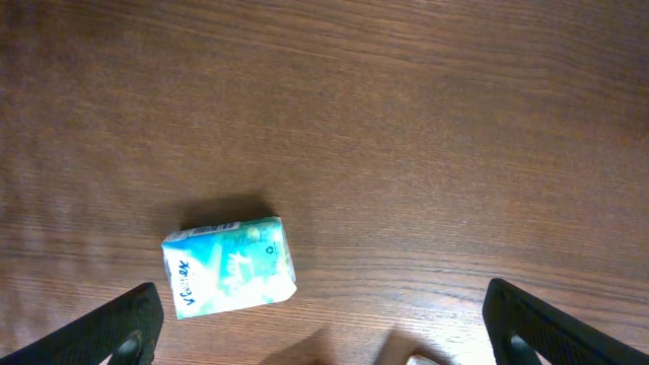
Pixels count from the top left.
Can you estimate how far the spot at (290, 200) is from the spot at (448, 217), in mm? Roughly 115 millimeters
Could you estimate how far the spot at (526, 207) is from the camera, in mm? Roughly 243 millimeters
From where this photo was taken, how far away is the spot at (290, 200), in mm? Roughly 229 millimeters
Less than 500 millimeters between the lens and the spot at (18, 296)? Answer yes or no. Yes
Let me know the depth of the spot at (547, 265). Report lengths in mm. Roughly 248 millimeters
Give me the depth of the spot at (448, 217). Report lengths in mm. Roughly 239 millimeters
